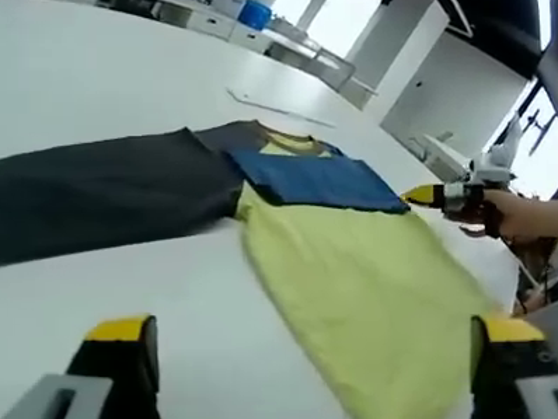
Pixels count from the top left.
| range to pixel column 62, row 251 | 0.148 meters. |
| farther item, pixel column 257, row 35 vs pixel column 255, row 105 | Pixel column 257, row 35. |
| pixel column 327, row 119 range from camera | 0.719 meters. |
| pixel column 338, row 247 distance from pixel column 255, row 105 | 0.349 meters. |
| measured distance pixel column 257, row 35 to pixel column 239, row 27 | 0.203 meters. |
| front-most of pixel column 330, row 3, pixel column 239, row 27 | Pixel column 239, row 27. |
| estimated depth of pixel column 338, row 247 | 0.298 meters. |
